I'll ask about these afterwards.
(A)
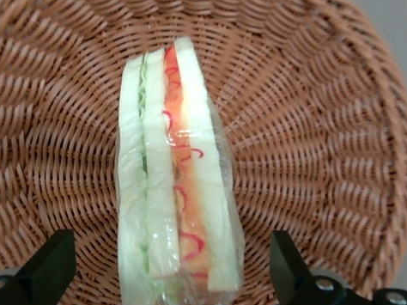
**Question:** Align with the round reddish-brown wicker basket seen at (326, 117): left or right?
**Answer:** right

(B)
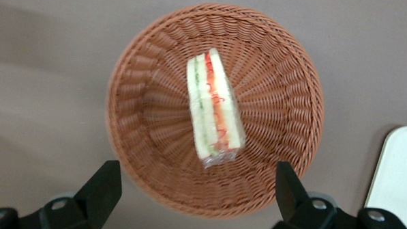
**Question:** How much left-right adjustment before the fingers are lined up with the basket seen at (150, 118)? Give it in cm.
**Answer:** left by 9.0 cm

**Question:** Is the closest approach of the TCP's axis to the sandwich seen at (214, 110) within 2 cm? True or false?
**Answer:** true

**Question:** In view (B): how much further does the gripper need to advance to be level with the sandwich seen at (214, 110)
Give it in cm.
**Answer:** 14.0 cm

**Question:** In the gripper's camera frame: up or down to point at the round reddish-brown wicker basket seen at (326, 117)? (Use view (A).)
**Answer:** up

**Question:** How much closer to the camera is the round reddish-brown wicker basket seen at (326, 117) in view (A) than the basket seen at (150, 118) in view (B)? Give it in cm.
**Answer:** 16.5 cm

